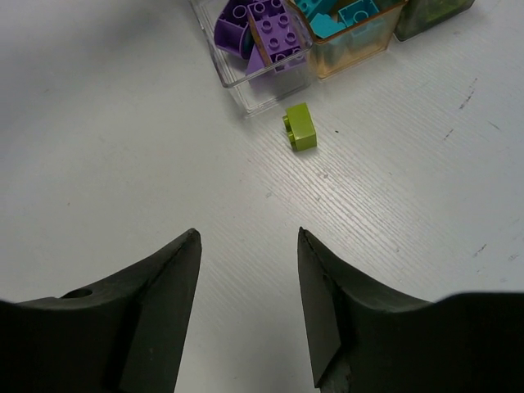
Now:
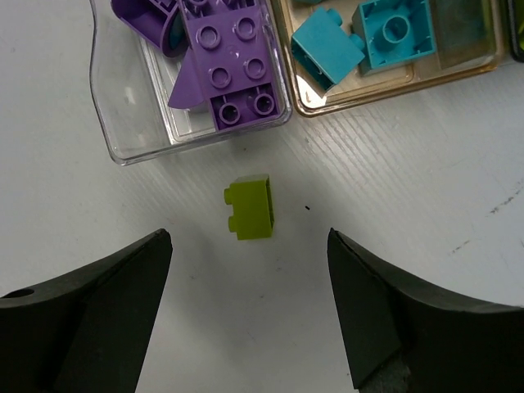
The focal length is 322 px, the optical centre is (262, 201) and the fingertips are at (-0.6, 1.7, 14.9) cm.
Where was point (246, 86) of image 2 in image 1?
[286, 48]
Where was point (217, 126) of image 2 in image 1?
[274, 63]
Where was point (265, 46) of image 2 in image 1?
[294, 25]
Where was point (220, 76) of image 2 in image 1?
[274, 42]
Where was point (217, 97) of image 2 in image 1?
[273, 55]
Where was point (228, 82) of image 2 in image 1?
[278, 45]
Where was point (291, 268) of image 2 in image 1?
[335, 174]
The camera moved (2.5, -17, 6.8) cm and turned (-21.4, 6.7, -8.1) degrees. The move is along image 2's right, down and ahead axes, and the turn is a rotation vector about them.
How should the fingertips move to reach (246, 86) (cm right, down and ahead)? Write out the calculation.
Match in image 1: (286, 48)
Lens distortion: small
Corrected for the turn = (286, 48) rotated by (21.4, -6.7, 8.1) degrees = (288, -135)
Parallax in y = -135 - 86 = -221 px
Pixels from centre = -135 - 201 = -336 px
Depth = (focal length * move down - pixels from centre * move ahead) / parallax = (322 * (-17) - (-336) * 6.8) / (-221) = (-5474 - (-2284.8)) / (-221) = -3189.2 / (-221) = 14.4 cm
Right of the camera = (x - centre x) * depth / focal length = (246 - 262) * 14.4 / 322 = -0.7 cm
Down from the camera = (y - centre y) * depth / focal length = (86 - 201) * 14.4 / 322 = -5.1 cm
From the fingertips = (right, down, depth) - fingertips = (-0.7, -5.1, 14.4) - (-0.6, 1.7, 14.9) = (-0.1, -6.8, -0.5) cm
Between the fingers? no
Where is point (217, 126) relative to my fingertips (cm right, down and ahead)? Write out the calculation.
Match in image 1: (274, 63)
Lens distortion: small
Corrected for the turn = (274, 63) rotated by (21.4, -6.7, 8.1) degrees = (269, -114)
Parallax in y = -114 - 126 = -240 px
Pixels from centre = -114 - 201 = -315 px
Depth = (focal length * move down - pixels from centre * move ahead) / parallax = (322 * (-17) - (-315) * 6.8) / (-240) = (-5474 - (-2142)) / (-240) = -3332 / (-240) = 13.9 cm
Right of the camera = (x - centre x) * depth / focal length = (217 - 262) * 13.9 / 322 = -1.9 cm
Down from the camera = (y - centre y) * depth / focal length = (126 - 201) * 13.9 / 322 = -3.2 cm
From the fingertips = (right, down, depth) - fingertips = (-1.9, -3.2, 13.9) - (-0.6, 1.7, 14.9) = (-1.3, -4.9, -1.0) cm
Between the fingers? no
